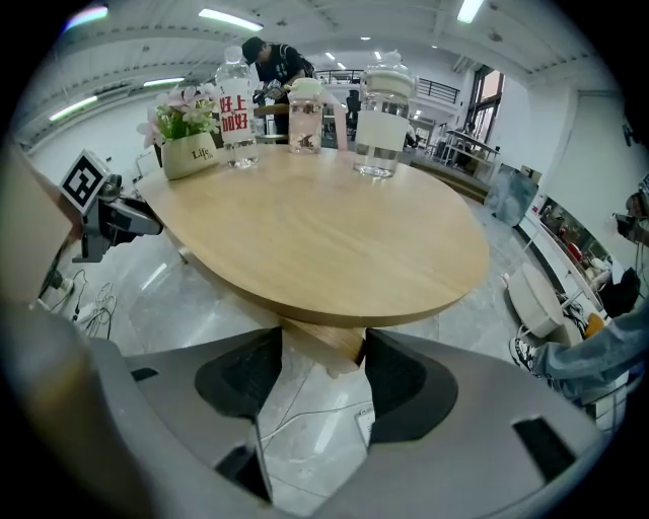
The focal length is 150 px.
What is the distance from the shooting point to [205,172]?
232 millimetres

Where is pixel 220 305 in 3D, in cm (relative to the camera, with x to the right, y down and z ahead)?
(-39.3, 19.0, 50.4)

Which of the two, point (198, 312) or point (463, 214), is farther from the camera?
point (198, 312)

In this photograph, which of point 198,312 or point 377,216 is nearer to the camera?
point 377,216

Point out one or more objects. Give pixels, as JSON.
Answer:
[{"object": "wooden block", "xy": [327, 340]}]

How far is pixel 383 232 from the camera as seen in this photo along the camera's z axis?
11.2 centimetres

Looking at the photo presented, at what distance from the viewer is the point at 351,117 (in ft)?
9.140

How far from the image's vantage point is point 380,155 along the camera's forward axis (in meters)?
0.204

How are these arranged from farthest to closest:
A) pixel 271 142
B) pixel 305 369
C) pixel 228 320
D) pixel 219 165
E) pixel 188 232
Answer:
pixel 271 142
pixel 228 320
pixel 305 369
pixel 219 165
pixel 188 232

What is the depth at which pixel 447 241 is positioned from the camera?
111 mm

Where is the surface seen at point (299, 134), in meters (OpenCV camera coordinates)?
(-0.058, -0.294, 0.310)

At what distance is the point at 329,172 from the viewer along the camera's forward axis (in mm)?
221

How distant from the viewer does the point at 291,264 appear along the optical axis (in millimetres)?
84

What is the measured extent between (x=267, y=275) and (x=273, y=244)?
0.96 inches

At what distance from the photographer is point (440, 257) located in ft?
0.312

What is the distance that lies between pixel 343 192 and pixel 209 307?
0.626 metres

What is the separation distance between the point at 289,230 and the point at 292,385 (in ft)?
1.521

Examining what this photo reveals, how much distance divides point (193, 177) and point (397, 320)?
361mm
